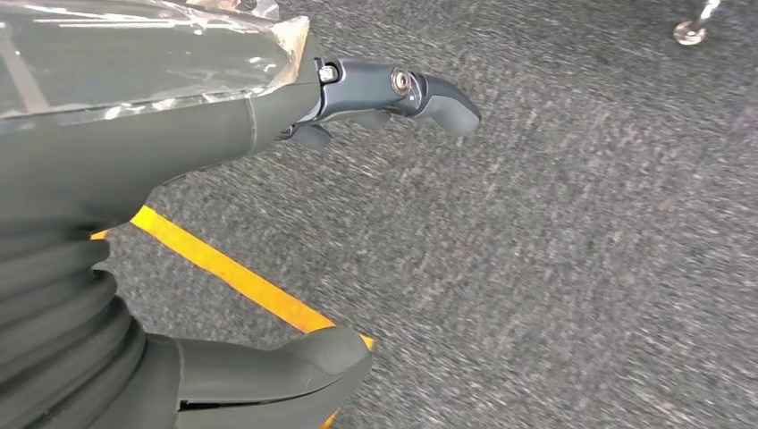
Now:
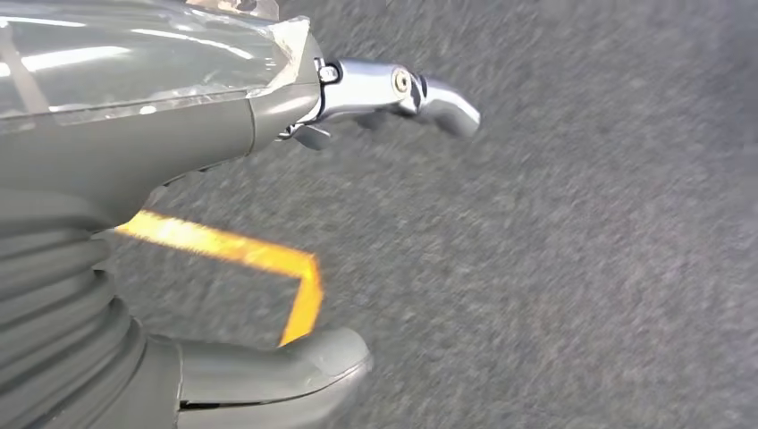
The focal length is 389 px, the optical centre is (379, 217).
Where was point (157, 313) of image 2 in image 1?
[328, 259]
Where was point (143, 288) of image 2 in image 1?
[306, 235]
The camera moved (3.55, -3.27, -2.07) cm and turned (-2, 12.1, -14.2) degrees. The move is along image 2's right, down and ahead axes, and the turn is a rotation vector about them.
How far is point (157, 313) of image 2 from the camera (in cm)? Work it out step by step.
In image 1: (328, 259)
Lens distortion: small
Without the rotation = (328, 259) rotated by (2, -12.1, 14.2) degrees = (234, 222)
Parallax in y = 222 − 313 = -91 px
Pixels from centre = 222 − 217 = 5 px
Depth = (focal length × move down − pixels from centre × move ahead) ÷ parallax = (389 × (-3.27) − 5 × (-2.07)) ÷ (-91) = (-1272.03 − (-10.35)) ÷ (-91) = -1261.68 ÷ (-91) = 13.9 cm
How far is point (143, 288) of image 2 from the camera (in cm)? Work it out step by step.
In image 1: (306, 235)
Lens distortion: small
Without the rotation = (306, 235) rotated by (2, -12.1, 14.2) degrees = (216, 192)
Parallax in y = 192 − 288 = -96 px
Pixels from centre = 192 − 217 = -25 px
Depth = (focal length × move down − pixels from centre × move ahead) ÷ parallax = (389 × (-3.27) − (-25) × (-2.07)) ÷ (-96) = (-1272.03 − 51.75) ÷ (-96) = -1323.78 ÷ (-96) = 13.8 cm
